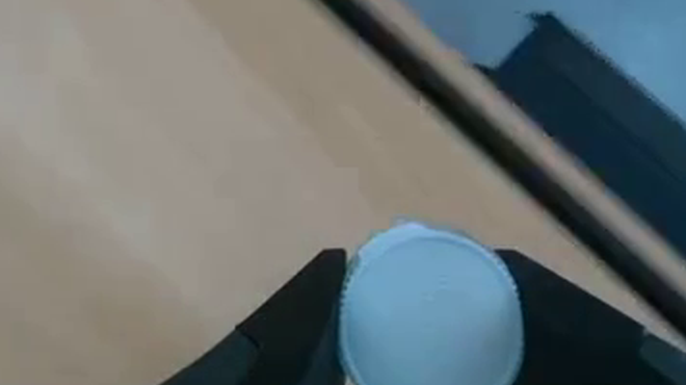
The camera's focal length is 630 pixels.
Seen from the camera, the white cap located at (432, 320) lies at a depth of 3.4 inches.
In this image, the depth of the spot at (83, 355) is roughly 6.5 inches.
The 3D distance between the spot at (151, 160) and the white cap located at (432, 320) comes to 4.4 inches.
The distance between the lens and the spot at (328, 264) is 3.8 inches.
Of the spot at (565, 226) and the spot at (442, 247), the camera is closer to the spot at (442, 247).
